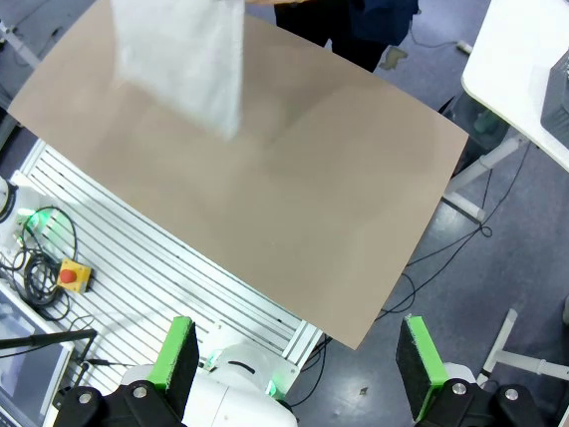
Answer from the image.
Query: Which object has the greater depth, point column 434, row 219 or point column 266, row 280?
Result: Point column 434, row 219.
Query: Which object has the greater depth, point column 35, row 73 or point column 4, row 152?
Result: Point column 4, row 152.
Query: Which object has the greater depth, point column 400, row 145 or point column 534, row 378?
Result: Point column 534, row 378.
